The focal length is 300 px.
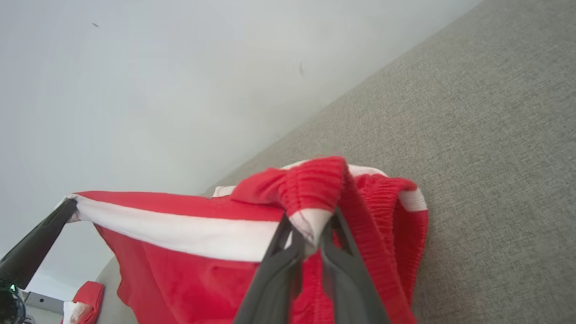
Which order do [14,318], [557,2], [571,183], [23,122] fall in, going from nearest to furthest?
[571,183], [557,2], [14,318], [23,122]

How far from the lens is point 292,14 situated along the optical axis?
0.413 meters

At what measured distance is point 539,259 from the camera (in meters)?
0.106

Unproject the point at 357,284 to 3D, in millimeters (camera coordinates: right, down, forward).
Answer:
(16, 29, 66)

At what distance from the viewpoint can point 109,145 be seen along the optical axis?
0.599 meters

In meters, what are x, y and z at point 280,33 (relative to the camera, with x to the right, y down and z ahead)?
(-0.008, -0.173, 0.431)

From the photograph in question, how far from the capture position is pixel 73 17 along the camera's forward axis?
0.450 meters

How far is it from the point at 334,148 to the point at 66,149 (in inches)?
23.15

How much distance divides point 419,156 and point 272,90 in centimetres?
34.0

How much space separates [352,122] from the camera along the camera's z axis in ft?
0.853

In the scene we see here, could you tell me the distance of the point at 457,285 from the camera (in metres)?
0.122

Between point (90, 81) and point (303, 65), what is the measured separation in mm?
336

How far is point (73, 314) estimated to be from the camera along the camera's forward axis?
45.1 cm

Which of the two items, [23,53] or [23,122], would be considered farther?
[23,122]

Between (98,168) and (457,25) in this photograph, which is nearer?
(457,25)

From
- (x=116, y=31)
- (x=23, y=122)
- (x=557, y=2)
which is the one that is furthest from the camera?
(x=23, y=122)

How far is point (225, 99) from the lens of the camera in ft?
1.663

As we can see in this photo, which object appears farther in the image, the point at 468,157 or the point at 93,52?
the point at 93,52

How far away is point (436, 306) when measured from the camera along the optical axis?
12.3cm

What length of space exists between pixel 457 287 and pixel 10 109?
2.383 feet

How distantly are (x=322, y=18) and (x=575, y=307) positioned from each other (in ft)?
1.328

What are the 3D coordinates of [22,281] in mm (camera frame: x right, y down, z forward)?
(-217, 98, 249)

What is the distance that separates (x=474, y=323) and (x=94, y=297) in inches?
21.45
